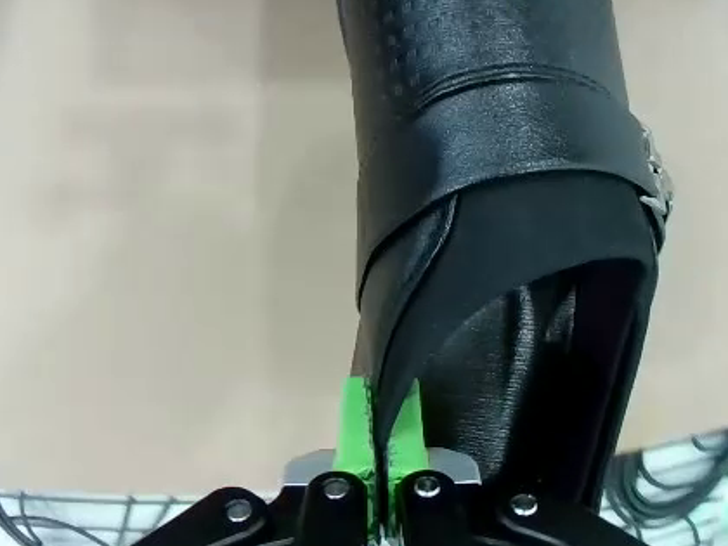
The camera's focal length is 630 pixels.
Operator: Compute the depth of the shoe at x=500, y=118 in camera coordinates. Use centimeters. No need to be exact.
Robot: 12 cm
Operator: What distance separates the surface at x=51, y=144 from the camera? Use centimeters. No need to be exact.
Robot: 29 cm
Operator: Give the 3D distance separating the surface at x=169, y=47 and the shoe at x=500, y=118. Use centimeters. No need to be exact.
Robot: 23 cm
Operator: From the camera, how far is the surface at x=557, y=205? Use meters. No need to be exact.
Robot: 0.11 m
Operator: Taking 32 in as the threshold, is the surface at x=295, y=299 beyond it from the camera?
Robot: No
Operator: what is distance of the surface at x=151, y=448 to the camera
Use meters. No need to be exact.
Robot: 0.33 m
